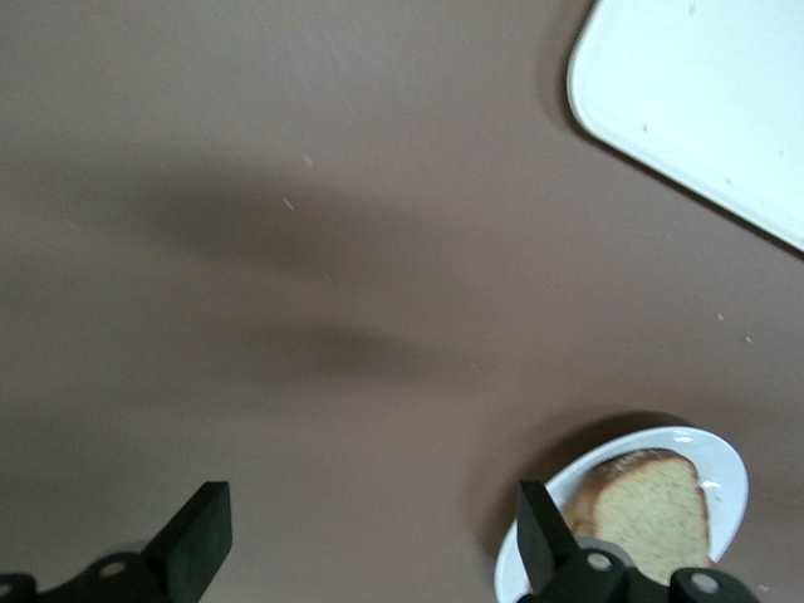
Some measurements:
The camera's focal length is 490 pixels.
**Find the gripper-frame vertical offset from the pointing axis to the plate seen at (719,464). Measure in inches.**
down 3.1

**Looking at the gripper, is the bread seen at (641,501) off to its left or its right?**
right

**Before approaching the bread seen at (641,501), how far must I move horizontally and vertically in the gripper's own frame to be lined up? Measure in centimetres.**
right 18.0 and down 9.5

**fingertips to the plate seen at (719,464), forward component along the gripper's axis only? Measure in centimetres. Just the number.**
20.7

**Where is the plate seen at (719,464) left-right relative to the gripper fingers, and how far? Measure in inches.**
right 10.0

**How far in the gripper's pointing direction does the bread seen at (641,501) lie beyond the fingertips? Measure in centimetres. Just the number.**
17.7

